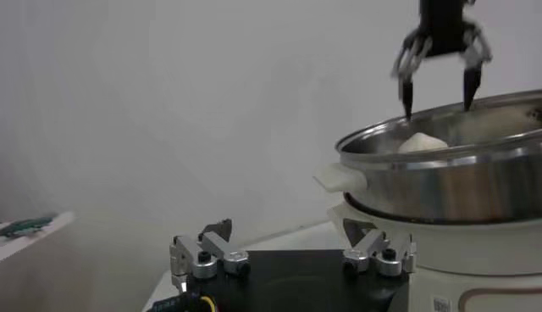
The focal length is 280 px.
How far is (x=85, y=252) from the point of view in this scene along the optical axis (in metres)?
0.66

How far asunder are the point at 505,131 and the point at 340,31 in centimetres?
36.9

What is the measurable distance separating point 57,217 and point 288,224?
19.34 inches

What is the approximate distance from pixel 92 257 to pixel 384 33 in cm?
85.8

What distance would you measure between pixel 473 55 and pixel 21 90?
83.2 cm

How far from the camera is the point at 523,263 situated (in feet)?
0.80

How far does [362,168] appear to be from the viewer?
0.31m

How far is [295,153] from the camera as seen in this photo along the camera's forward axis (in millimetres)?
653

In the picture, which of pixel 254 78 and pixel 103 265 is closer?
pixel 254 78

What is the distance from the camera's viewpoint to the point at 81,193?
0.63 meters

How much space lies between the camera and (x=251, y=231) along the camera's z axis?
0.68 meters

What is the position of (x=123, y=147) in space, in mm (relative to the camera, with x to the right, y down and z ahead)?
(-338, -24, 622)

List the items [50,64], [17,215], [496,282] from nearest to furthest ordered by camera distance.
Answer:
[496,282] < [50,64] < [17,215]

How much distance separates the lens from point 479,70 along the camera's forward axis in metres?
0.37

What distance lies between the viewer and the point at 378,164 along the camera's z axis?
28.7 centimetres

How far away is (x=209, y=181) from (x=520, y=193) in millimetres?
551

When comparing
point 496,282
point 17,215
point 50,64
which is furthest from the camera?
point 17,215

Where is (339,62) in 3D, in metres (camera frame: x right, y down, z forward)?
(0.147, -0.216, 0.624)

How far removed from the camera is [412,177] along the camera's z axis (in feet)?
0.86

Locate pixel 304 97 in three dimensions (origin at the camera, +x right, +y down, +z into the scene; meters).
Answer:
(0.070, -0.139, 0.631)

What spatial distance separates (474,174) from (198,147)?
0.53 metres

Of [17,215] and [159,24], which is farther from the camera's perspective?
[17,215]

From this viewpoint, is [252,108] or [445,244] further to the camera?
[252,108]
